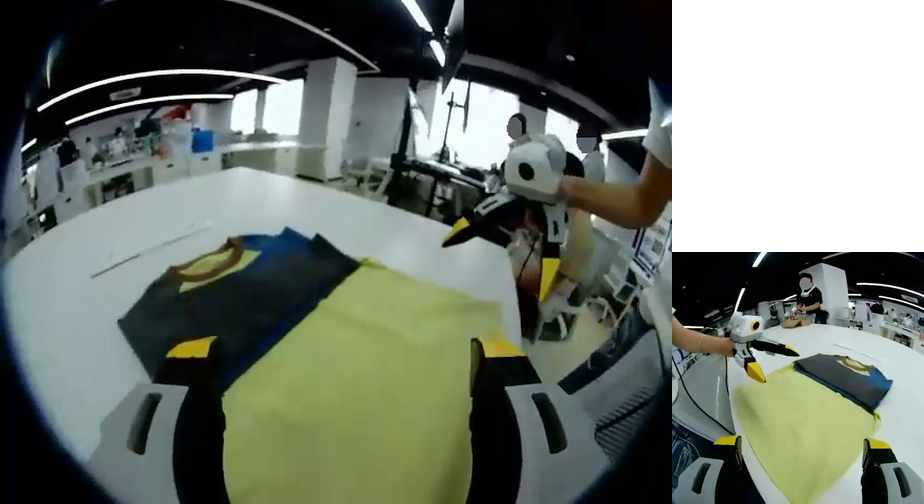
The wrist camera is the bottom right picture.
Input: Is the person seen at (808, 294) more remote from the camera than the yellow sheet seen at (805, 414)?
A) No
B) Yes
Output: B) Yes
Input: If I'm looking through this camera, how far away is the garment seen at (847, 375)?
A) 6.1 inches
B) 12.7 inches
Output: B) 12.7 inches
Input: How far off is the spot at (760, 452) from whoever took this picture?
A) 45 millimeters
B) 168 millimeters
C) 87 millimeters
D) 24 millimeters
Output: B) 168 millimeters
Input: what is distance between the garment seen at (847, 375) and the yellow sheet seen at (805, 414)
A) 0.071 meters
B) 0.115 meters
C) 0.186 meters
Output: C) 0.186 meters
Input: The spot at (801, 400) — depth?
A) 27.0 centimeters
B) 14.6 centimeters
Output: A) 27.0 centimeters
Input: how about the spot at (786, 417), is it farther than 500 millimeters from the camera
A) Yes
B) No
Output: B) No
